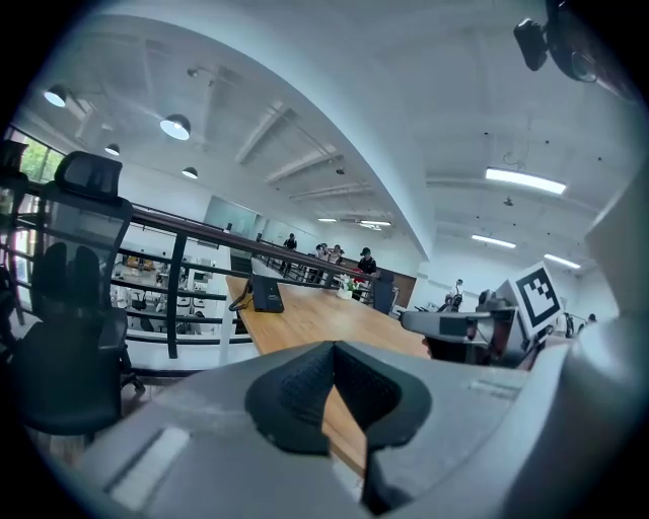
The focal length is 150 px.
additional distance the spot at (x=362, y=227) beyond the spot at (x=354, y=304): 5.41 m
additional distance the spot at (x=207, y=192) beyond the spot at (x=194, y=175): 1.27 m
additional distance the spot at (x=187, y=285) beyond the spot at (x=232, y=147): 0.70 m
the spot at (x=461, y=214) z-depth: 3.62 m
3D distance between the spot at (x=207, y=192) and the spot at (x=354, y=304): 6.79 m
